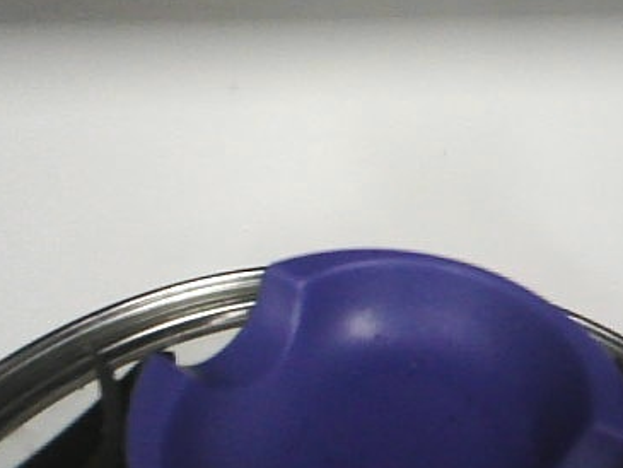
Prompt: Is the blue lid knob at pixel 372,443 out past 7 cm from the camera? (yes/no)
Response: Yes

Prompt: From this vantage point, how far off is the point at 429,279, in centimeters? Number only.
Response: 12.5

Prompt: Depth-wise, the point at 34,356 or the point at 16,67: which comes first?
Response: point at 34,356

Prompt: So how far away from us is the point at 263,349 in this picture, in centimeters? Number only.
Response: 11.7

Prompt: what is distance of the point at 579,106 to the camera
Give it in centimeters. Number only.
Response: 40.8

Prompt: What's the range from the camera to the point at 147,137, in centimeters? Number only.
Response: 39.3

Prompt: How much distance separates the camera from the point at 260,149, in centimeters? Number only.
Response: 40.2

